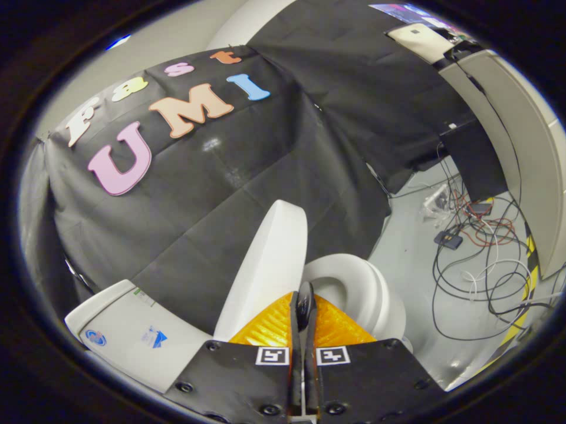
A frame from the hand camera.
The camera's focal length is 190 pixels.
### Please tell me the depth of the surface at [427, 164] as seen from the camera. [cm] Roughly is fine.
99 centimetres

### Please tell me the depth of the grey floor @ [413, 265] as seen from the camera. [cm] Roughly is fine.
58 centimetres

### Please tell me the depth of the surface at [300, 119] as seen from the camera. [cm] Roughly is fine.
100 centimetres

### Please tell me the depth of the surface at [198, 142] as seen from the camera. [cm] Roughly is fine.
72 centimetres

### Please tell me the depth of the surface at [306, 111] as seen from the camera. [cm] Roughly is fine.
103 centimetres

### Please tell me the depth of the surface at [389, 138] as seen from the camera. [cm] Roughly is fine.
101 centimetres

